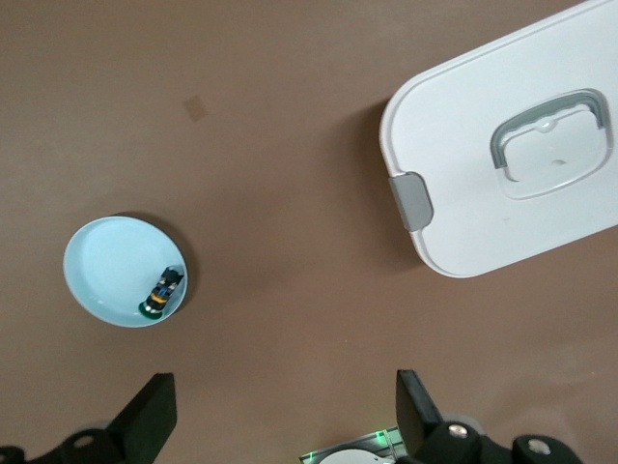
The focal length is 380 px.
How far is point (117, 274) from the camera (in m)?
0.589
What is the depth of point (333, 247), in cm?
58.7
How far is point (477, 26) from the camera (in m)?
0.492
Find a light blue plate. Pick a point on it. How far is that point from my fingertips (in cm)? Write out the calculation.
Where the fingertips would meet: at (288, 377), depth ≈ 16.4 cm
Light blue plate: at (117, 256), depth ≈ 58.1 cm
Forward = object depth − fingertip depth = 58.1 − 16.4 = 41.7 cm
Right of the fingertips ≈ -29.4 cm
Down from the fingertips ≈ -3.0 cm
Distance = √(forward² + right² + down²) = √(41.7² + (-29.4)² + (-3.0)²) = 51.1 cm
